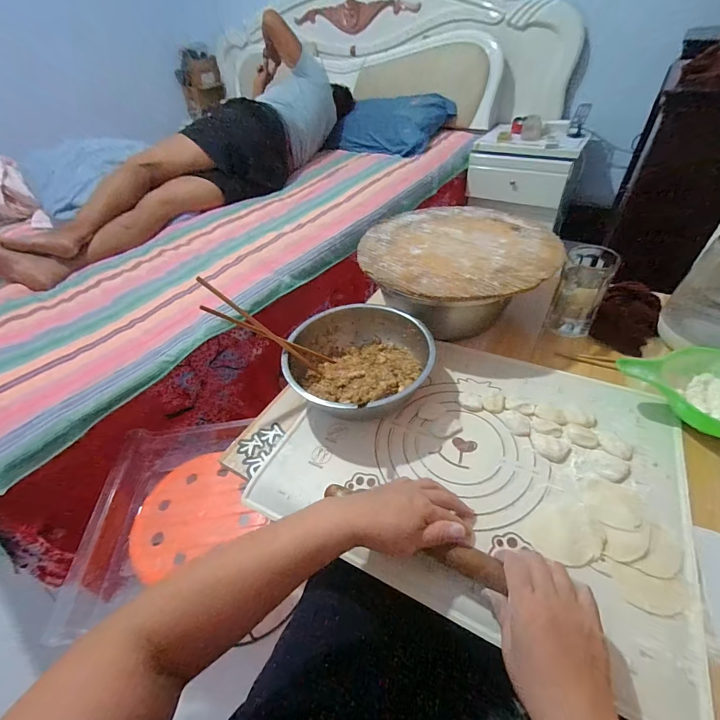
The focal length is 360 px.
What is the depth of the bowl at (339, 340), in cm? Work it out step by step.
Endpoints: (281, 361), (435, 361)
True span ≈ 25.0 cm
Apparent span = 435 − 281 = 154 px
Depth = focal length × true span ÷ apparent span = 360 × 25.0 ÷ 154 = 58.4 cm
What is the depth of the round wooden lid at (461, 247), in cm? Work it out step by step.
Endpoints: (356, 253), (565, 253)
True span ≈ 39.2 cm
Apparent span = 565 − 356 = 209 px
Depth = focal length × true span ÷ apparent span = 360 × 39.2 ÷ 209 = 67.5 cm
